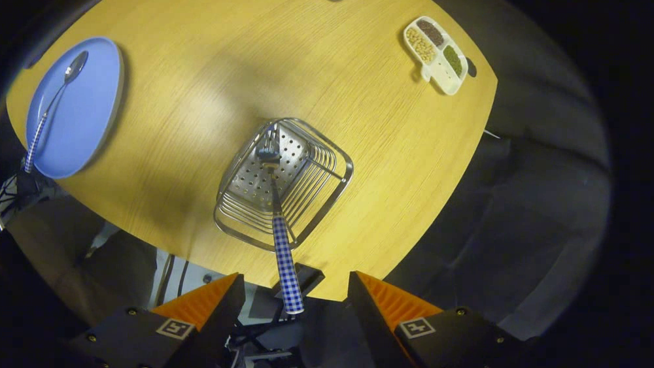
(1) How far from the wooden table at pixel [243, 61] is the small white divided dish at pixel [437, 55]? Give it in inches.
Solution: 12.2 inches
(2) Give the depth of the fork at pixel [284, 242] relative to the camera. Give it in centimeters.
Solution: 14.7 centimeters
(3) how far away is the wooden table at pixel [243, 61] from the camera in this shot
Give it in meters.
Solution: 0.180 meters
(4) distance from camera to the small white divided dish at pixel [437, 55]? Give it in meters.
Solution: 0.252 meters
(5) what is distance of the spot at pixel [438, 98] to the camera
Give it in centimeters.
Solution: 28.8 centimeters
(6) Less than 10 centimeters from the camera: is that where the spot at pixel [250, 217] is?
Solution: no
